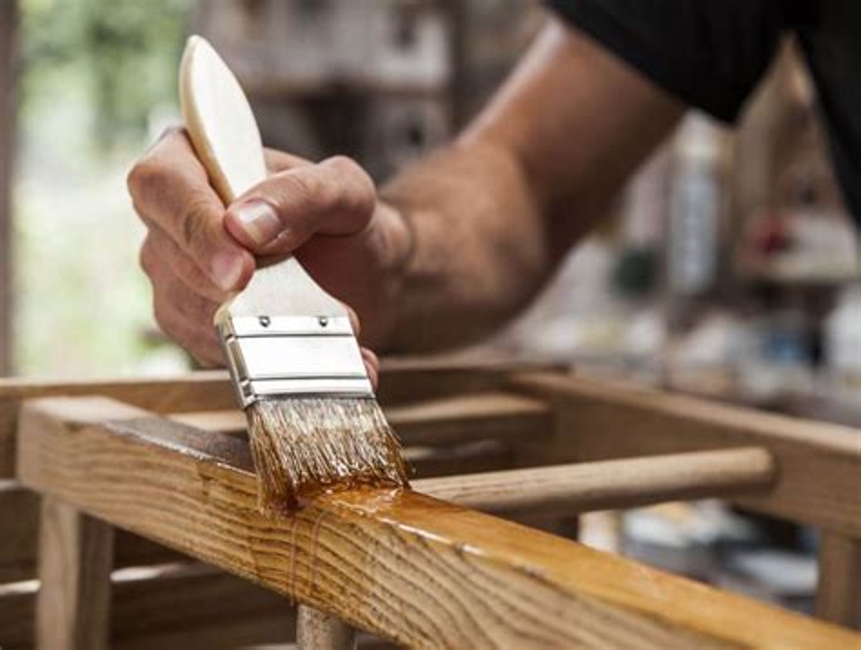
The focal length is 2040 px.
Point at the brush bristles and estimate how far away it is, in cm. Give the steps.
Pixel: (320, 447)
Opposite edges: (251, 451), (398, 443)
Size in the image = √((398 − 251)² + (451 − 443)²) = 147 px
Physical size ≈ 5.2 cm
Distance = focal length × physical size / size in the image = 2040 × 5.2 / 147 = 72.2 cm
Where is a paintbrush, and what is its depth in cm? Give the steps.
Pixel: (286, 327)
Opposite edges: (191, 37), (333, 487)
Size in the image = √((333 − 191)² + (487 − 37)²) = 472 px
Physical size ≈ 17.1 cm
Distance = focal length × physical size / size in the image = 2040 × 17.1 / 472 = 73.9 cm
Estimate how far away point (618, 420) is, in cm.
100.3
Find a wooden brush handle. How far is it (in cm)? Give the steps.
Pixel: (238, 175)
Opposite edges: (191, 37), (289, 313)
Size in the image = √((289 − 191)² + (313 − 37)²) = 293 px
Physical size ≈ 11.8 cm
Distance = focal length × physical size / size in the image = 2040 × 11.8 / 293 = 82.2 cm
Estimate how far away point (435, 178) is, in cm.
120.3
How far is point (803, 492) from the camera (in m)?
0.92
